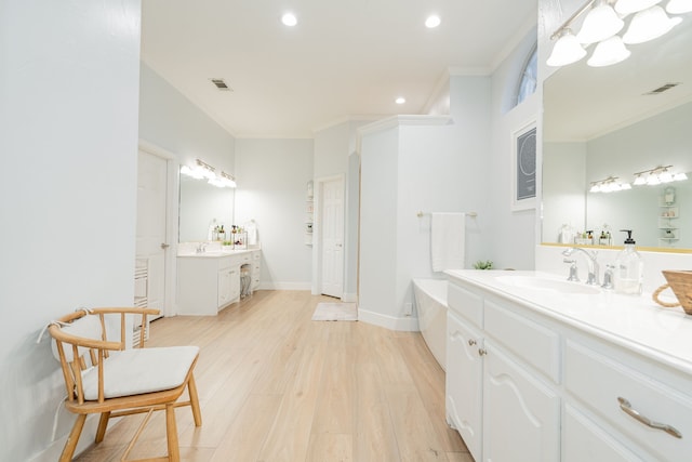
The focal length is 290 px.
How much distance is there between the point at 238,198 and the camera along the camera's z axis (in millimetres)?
5727

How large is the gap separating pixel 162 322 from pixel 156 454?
244 centimetres

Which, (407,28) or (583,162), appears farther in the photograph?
(407,28)

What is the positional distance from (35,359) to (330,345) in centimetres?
211

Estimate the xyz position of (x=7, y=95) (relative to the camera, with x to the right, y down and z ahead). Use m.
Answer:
(-1.26, -0.50, 1.10)

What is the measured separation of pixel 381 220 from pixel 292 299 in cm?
230

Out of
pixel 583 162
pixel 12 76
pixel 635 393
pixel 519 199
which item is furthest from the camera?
pixel 519 199

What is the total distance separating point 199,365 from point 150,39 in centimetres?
318

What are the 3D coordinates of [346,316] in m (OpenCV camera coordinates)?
(0.01, 1.13, 3.89)

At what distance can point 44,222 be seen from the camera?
1.23 metres

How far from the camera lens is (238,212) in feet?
18.7

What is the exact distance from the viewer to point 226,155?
5379 millimetres

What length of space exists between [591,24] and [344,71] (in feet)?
8.66

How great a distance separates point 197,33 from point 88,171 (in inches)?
87.2

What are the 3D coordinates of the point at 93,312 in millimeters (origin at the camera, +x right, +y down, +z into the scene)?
(-1197, 385, 1398)

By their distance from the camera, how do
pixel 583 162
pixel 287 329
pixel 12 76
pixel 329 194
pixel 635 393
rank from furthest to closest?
pixel 329 194, pixel 287 329, pixel 583 162, pixel 12 76, pixel 635 393

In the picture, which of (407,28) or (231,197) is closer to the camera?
(407,28)

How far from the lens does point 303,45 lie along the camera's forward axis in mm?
3057

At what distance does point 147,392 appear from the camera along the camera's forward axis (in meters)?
1.19

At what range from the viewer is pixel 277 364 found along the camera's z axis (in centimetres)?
247

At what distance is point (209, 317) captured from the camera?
3787mm

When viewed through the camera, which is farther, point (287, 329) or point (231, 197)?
point (231, 197)

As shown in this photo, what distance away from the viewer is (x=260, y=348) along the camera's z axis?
2801mm
